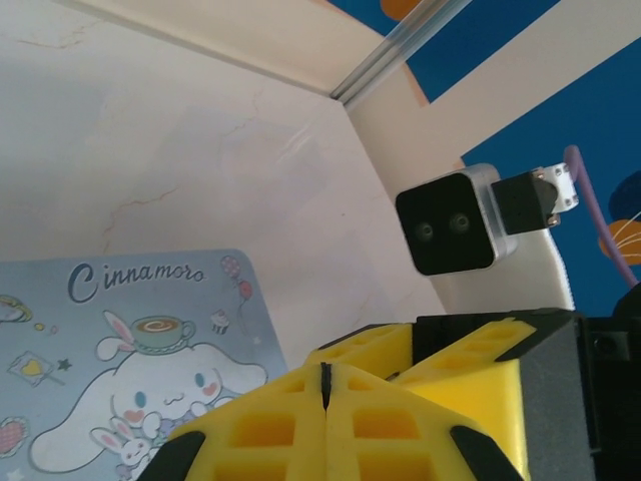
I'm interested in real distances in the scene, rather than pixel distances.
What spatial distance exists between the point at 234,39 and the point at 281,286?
1.254ft

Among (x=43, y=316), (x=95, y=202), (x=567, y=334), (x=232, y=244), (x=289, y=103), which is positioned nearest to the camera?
(x=567, y=334)

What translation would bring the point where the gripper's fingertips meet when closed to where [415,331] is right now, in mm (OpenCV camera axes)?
(37, 3, 69)

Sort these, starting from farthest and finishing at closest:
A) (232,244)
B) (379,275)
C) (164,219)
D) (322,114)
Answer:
(322,114) > (379,275) > (232,244) > (164,219)

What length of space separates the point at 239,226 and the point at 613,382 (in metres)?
0.344

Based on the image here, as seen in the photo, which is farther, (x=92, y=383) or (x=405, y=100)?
(x=405, y=100)

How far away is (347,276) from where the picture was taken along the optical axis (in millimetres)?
501

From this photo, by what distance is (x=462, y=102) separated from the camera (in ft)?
2.145

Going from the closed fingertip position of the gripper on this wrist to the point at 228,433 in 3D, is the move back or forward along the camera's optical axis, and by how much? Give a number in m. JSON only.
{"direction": "back", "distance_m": 0.031}

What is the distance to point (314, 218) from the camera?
1.683ft

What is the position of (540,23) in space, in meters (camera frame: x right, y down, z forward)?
(0.323, -0.319, 0.575)

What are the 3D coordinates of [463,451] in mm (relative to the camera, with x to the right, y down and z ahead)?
(21, 31, 57)

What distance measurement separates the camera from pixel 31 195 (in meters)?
0.286

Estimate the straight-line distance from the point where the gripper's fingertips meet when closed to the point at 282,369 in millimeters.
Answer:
190

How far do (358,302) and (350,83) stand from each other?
464 mm

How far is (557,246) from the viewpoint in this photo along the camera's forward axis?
57.6 centimetres

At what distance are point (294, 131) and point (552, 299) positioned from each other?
0.480 meters

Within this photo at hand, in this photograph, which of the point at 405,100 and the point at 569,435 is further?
the point at 405,100

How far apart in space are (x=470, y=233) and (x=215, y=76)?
0.457m

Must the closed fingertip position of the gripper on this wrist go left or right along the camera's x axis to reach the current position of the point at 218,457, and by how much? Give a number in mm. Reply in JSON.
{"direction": "left", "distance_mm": 17}

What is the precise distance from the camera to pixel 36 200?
287 millimetres

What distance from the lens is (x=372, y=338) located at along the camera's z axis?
6.10 inches

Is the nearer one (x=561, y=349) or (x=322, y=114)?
(x=561, y=349)

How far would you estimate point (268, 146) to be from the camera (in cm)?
51.9

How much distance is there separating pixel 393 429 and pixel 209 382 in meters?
0.186

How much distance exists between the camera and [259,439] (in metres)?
0.070

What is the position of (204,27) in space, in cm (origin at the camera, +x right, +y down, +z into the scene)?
(-15.8, -28.8, 53.1)
